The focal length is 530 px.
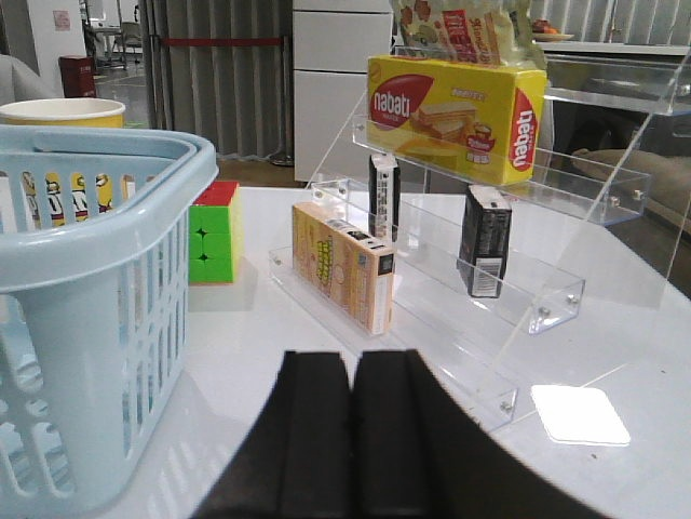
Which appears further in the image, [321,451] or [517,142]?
[517,142]

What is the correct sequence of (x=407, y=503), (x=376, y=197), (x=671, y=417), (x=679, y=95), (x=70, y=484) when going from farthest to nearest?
(x=376, y=197), (x=671, y=417), (x=679, y=95), (x=70, y=484), (x=407, y=503)

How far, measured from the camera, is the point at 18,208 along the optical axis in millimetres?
414

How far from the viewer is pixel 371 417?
92 mm

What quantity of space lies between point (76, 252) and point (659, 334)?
513mm

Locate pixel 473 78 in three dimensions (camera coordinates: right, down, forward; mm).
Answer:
(108, -138, 438)

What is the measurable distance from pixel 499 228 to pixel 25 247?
0.294 m

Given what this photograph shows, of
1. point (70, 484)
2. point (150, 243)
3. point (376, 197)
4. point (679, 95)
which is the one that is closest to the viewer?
point (150, 243)

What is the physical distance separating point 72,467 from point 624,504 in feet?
1.055

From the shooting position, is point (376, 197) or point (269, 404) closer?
point (269, 404)

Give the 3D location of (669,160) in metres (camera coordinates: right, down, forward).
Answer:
(0.235, -0.062, 0.384)

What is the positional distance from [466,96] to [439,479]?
0.416 metres

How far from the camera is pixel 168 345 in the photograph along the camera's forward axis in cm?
37.9

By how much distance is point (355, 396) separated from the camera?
0.099 meters

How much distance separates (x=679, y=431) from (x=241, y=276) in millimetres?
430

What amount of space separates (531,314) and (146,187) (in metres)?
0.254

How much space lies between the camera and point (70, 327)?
24.1 centimetres

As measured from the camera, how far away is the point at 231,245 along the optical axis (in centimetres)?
56.4

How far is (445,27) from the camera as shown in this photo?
1.630 ft

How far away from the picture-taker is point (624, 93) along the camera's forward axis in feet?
1.259

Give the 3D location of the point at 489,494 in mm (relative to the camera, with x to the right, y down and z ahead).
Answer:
(19, 32, 70)

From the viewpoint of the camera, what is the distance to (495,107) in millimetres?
426

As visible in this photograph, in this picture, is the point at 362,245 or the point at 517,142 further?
the point at 362,245
